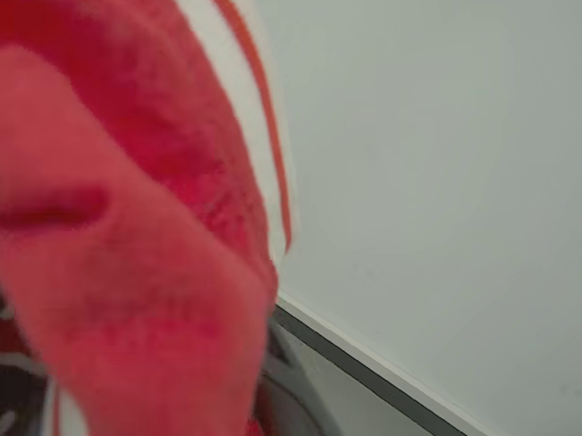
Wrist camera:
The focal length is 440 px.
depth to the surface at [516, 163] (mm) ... 575
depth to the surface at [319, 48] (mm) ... 686
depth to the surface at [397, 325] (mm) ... 720
